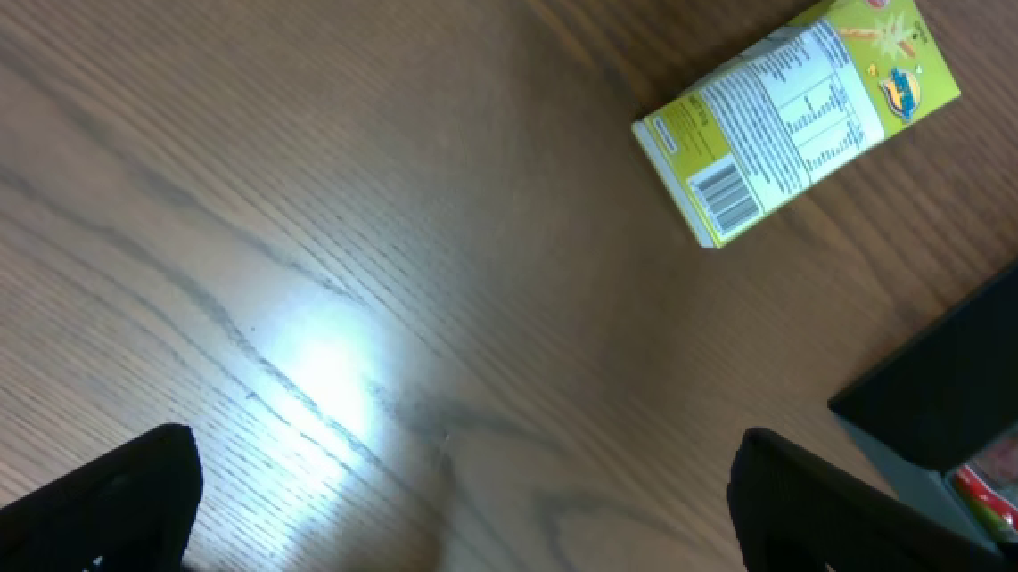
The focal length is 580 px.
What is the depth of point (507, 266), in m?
0.332
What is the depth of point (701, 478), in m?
0.348
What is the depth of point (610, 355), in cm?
33.8
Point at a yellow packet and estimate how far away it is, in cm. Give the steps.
Pixel: (842, 79)
Edges: (670, 188), (924, 26)
Apparent size = sqrt((924 - 670)**2 + (188 - 26)**2) = 301 px
Actual size ~ 15.0 cm
Distance = focal length * actual size / apparent size = 580 * 15.0 / 301 = 28.9 cm
